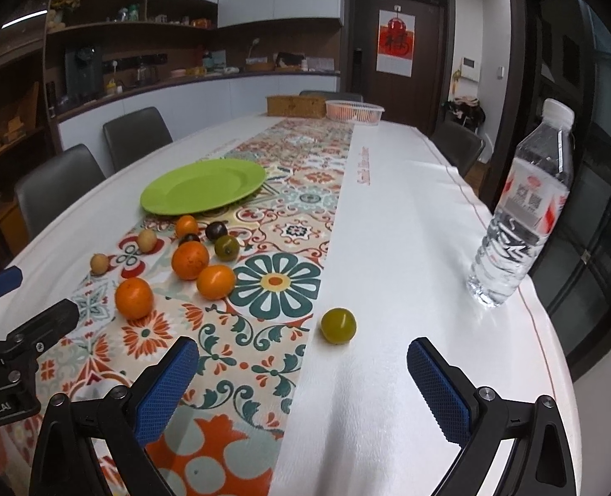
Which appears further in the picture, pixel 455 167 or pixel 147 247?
pixel 455 167

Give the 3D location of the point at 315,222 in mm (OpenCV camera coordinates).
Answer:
(13, -35, 340)

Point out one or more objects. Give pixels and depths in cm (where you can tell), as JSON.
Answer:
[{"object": "water bottle", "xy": [523, 209]}, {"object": "green plate", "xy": [202, 186], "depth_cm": 41.7}, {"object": "lone green fruit", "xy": [338, 325], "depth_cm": 18.9}]

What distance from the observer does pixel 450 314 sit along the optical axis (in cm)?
22.1

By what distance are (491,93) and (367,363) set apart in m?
2.305

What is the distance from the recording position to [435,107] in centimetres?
193.6

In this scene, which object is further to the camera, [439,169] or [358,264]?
[439,169]

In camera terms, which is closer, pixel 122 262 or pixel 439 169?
pixel 122 262

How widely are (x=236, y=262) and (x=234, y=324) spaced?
83 millimetres

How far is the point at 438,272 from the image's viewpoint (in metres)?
0.271

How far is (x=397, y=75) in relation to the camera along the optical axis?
6.216ft

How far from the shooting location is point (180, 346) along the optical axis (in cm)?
9.3

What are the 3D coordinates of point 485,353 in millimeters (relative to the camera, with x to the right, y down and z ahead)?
(171, 97, 182)

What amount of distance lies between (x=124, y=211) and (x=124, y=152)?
82.4 cm

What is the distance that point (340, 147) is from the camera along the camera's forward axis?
25.26 inches

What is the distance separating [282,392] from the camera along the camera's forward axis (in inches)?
6.38

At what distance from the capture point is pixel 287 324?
8.32 inches

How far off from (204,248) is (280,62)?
2.239 meters
